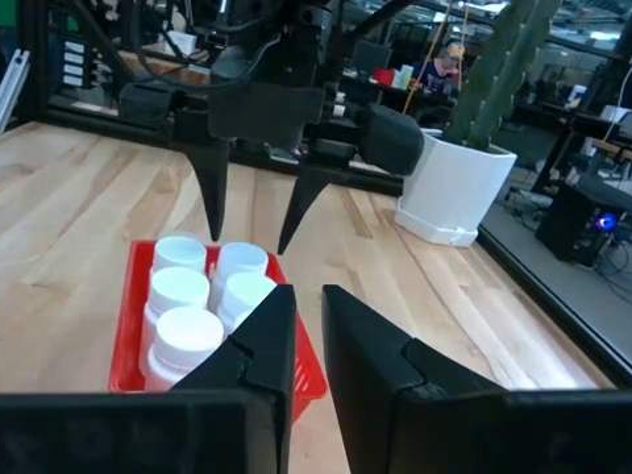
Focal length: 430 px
In this image, the depth of the surface at column 524, row 42 is roughly 54.6 centimetres.
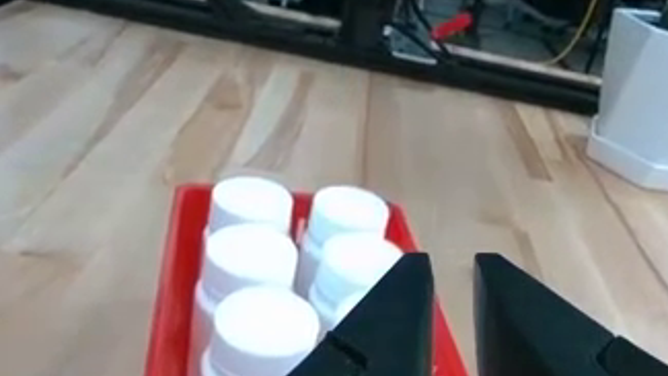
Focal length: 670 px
In this image, the depth of the surface at column 654, row 325 is roughly 40.1 centimetres.
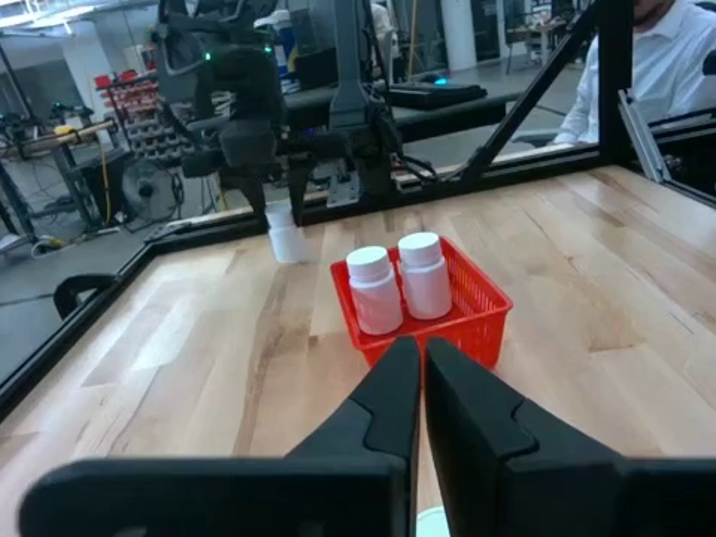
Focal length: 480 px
In this image, the depth of the surface at column 33, row 182 is roughly 357.1 centimetres.
